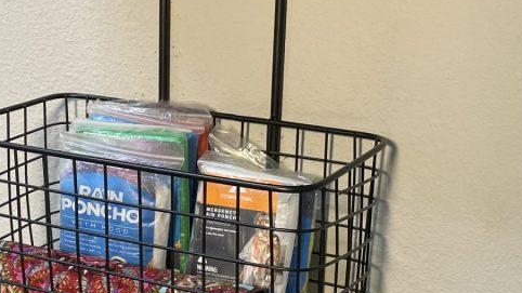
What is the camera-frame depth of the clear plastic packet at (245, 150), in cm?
93.5
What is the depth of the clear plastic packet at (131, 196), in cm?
91.1
